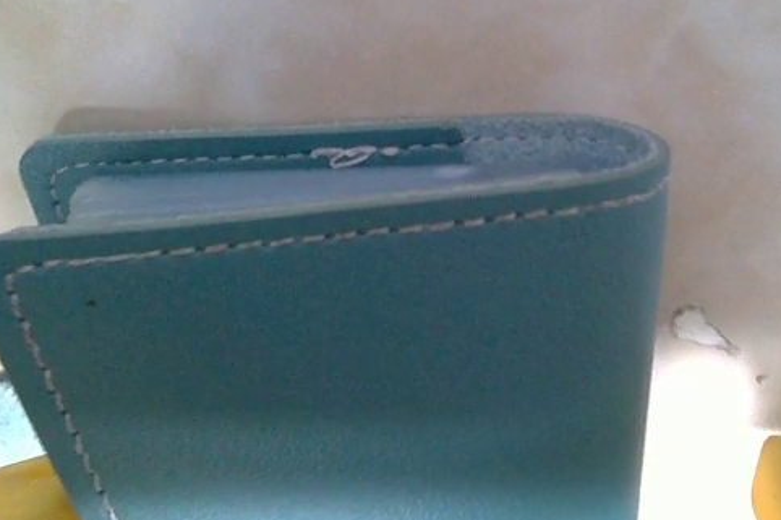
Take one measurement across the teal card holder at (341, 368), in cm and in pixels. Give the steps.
Real span ≈ 6.7 cm
Edge pixels: (2, 362), (650, 362)
Span in pixels = 650 - 2 = 648 px
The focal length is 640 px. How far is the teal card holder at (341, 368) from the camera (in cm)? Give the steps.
Distance = focal length * real span / span in pixels = 640 * 6.7 / 648 = 6.6 cm
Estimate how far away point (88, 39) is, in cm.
8.0
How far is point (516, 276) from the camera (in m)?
0.064
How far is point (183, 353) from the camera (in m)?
0.063
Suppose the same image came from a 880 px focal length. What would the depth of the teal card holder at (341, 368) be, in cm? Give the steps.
Distance = focal length * real span / span in pixels = 880 * 6.7 / 648 = 9.1 cm
